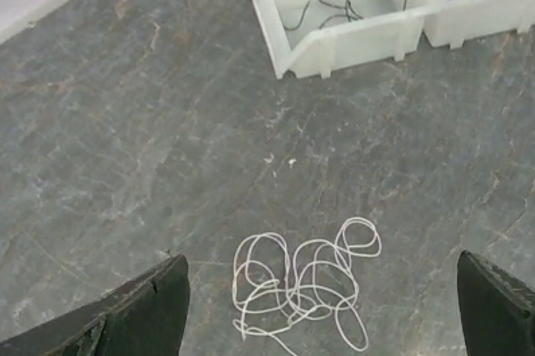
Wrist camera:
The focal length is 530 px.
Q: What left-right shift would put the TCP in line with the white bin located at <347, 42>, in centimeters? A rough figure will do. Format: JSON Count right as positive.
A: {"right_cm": 2}
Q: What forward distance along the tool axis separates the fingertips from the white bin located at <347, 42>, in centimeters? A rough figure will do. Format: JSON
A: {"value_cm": 40}
